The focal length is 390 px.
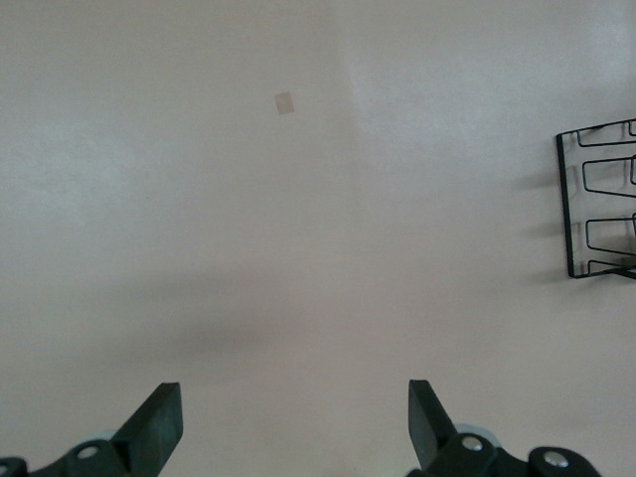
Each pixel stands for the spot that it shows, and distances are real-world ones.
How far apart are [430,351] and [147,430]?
0.57 meters

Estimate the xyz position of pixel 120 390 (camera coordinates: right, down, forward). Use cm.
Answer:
(-33.2, 24.4, 63.3)

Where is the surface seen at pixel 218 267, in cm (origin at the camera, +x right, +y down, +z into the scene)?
(-16.2, 3.9, 60.5)

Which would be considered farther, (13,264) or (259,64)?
(13,264)

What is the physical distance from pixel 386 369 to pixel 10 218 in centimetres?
63.9

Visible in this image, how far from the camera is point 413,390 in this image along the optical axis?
0.444 feet

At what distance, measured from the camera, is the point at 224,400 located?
2.087 feet

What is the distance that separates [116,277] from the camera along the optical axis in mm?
607

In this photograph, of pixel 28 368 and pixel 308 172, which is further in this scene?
pixel 28 368

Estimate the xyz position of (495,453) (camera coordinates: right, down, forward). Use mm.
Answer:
(45, 55, 100)

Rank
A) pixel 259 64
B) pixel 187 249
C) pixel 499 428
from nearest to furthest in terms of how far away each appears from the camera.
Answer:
pixel 259 64 → pixel 187 249 → pixel 499 428

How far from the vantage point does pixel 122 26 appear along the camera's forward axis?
0.56 m

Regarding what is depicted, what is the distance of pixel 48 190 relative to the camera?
58.8cm

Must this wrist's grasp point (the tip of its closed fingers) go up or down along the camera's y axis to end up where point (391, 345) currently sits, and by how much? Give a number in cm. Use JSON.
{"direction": "down", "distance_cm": 10.3}

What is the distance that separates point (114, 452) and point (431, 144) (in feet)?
1.85

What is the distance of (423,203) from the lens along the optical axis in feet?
1.94

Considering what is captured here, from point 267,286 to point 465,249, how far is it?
315 mm

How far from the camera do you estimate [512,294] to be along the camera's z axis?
2.005 feet

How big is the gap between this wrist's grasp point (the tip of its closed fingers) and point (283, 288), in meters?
0.45

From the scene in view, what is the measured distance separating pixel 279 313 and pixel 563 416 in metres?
0.51

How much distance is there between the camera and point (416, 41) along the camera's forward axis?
0.56m

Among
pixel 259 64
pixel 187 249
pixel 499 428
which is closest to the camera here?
pixel 259 64

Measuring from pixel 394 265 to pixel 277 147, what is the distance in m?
0.26

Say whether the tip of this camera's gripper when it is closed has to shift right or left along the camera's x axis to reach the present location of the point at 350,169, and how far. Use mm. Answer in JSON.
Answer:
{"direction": "right", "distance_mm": 54}

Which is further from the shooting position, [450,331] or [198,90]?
[450,331]

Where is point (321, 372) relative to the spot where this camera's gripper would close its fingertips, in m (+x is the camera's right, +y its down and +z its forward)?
(0.011, 0.149, 0.465)

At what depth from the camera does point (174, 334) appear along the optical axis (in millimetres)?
620
